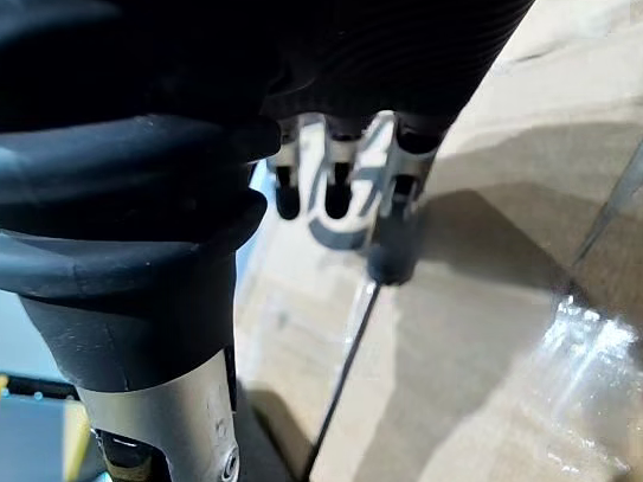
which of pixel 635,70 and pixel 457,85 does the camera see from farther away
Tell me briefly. Pixel 635,70.
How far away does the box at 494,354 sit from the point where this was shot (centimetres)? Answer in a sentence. The box at 494,354 sits about 11.5cm away.
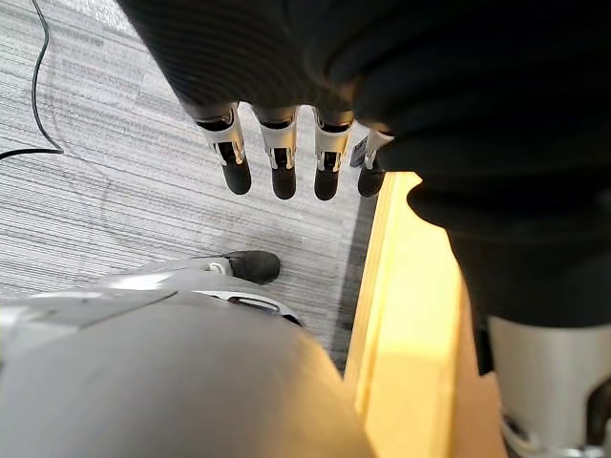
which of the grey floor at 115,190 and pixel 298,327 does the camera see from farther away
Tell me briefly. The grey floor at 115,190.
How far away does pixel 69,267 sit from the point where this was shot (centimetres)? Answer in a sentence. Pixel 69,267 sits about 49.5cm away.
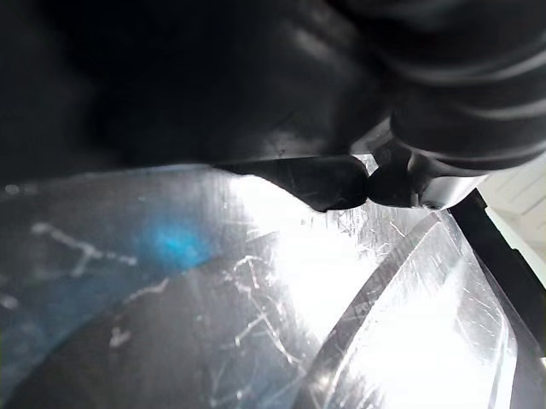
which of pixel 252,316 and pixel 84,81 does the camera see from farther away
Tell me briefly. Pixel 252,316.
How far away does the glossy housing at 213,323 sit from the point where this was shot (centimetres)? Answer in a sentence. The glossy housing at 213,323 sits about 5.6cm away.
